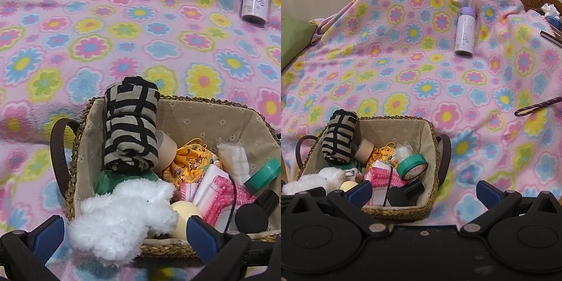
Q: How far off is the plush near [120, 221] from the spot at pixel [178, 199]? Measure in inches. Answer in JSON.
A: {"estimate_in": 4.3}
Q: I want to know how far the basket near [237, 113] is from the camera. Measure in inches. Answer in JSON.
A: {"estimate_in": 12.2}
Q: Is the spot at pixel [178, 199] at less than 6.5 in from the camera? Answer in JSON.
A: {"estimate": false}
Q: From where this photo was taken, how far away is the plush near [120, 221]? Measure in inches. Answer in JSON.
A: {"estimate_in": 6.1}
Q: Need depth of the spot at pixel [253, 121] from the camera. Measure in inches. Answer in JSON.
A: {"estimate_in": 12.0}
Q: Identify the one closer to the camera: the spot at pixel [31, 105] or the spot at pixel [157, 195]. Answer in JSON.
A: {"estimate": "spot at pixel [157, 195]"}
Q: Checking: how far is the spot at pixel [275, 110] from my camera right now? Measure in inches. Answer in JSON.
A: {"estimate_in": 12.8}
